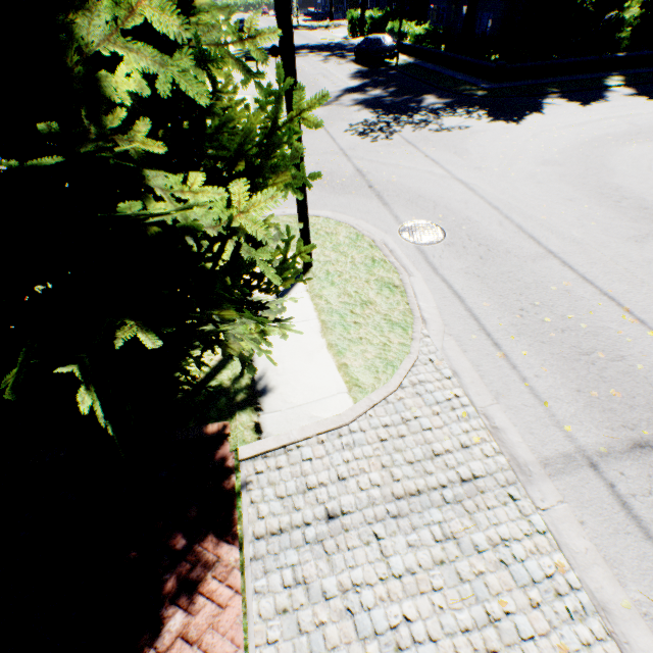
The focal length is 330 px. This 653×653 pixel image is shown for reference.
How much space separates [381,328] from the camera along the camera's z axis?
5754mm

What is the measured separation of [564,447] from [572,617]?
71.4 inches

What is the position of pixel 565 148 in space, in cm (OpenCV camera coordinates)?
(851, -633, 1161)

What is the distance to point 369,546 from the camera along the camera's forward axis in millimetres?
3553

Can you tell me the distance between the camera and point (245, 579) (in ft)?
11.5

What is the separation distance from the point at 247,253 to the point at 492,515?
3.89m

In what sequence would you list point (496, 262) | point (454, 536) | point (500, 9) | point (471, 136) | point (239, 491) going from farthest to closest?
point (500, 9) → point (471, 136) → point (496, 262) → point (239, 491) → point (454, 536)

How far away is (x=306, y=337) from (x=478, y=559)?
373cm

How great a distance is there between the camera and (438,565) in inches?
134

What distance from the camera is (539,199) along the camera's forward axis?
355 inches

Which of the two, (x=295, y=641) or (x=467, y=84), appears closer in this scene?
(x=295, y=641)

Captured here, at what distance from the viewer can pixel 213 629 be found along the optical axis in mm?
3148

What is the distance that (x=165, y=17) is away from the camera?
189 cm

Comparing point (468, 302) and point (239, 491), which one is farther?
point (468, 302)

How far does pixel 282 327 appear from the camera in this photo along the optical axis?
3.63 m

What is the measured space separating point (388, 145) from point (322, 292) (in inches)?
359

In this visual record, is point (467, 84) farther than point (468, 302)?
Yes

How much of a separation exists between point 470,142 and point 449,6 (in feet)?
122

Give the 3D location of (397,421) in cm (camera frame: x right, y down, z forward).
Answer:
(99, 133, 455)

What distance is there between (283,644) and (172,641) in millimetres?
1031

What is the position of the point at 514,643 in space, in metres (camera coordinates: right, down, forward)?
(1.73, 2.90, 2.99)

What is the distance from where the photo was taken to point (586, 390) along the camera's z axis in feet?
15.8

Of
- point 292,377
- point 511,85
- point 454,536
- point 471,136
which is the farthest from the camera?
point 511,85
